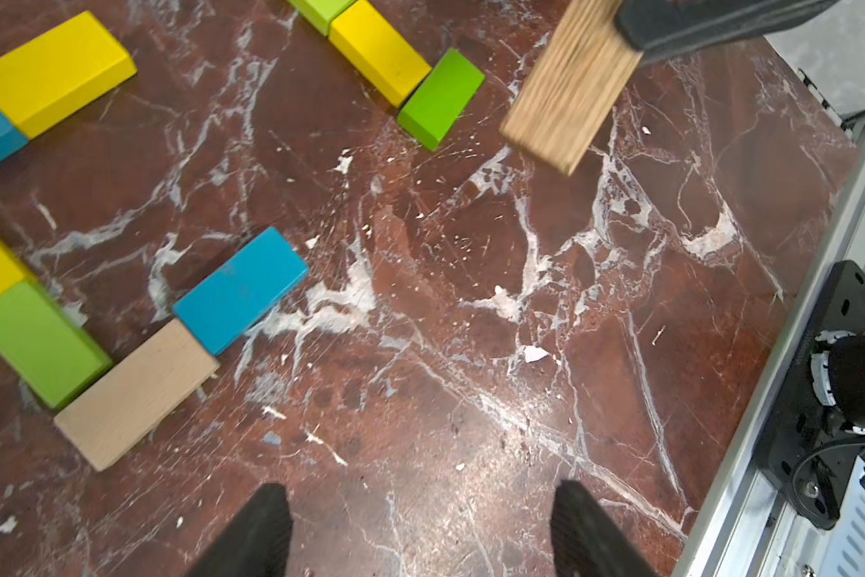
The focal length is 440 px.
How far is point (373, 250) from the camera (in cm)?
25.7
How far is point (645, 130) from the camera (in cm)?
34.7
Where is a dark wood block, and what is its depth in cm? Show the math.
Pixel: (568, 73)
Opposite edges: (544, 48), (620, 92)
Span in the image = √((620 - 544)² + (92 - 48)²) = 88 px
True span ≈ 2.9 cm
Distance from the camera = focal length × true span / span in the image = 440 × 2.9 / 88 = 14.5 cm
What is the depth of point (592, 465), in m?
0.269
